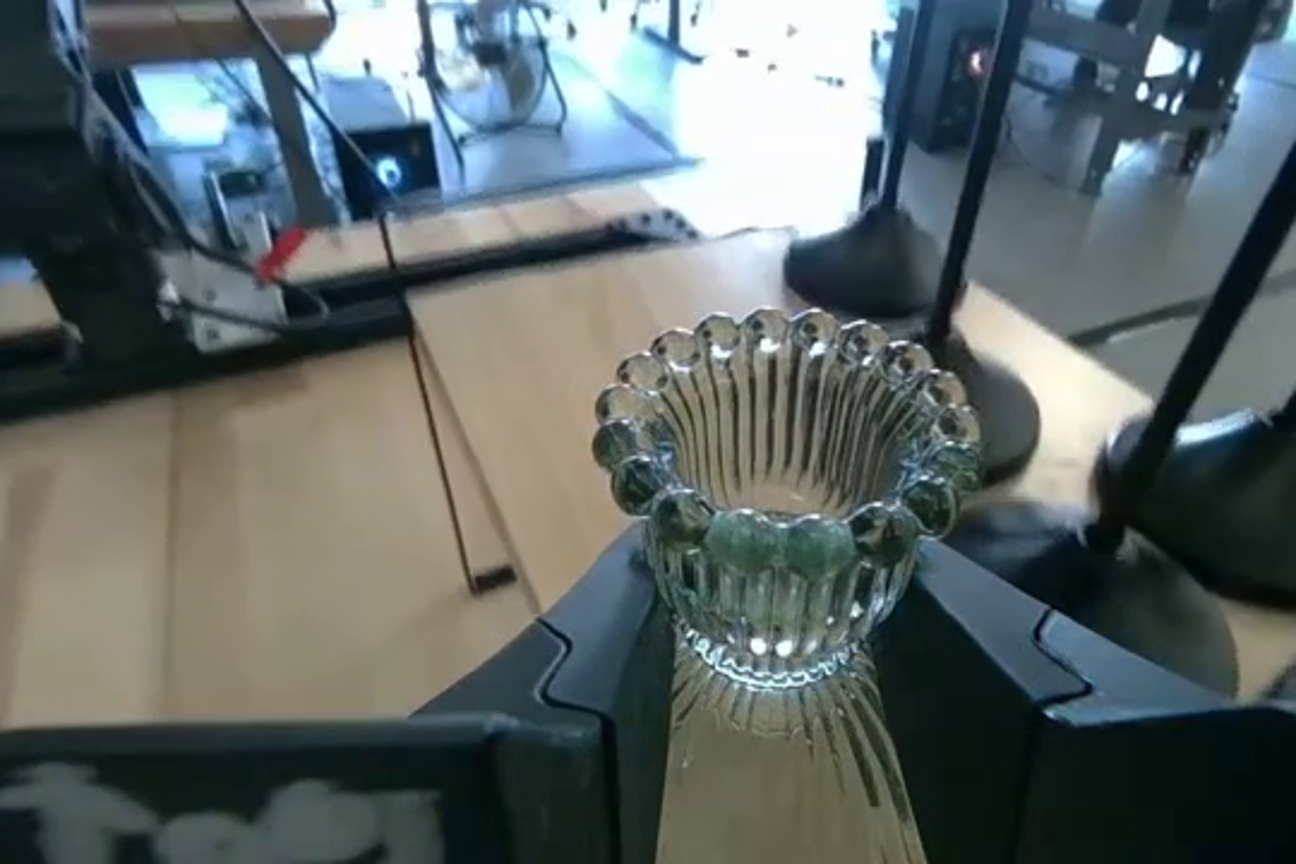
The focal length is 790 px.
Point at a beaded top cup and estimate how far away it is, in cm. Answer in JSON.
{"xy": [786, 445], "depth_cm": 11.2}
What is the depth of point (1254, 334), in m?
2.242
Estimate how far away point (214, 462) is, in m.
0.419
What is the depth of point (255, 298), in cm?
48.9
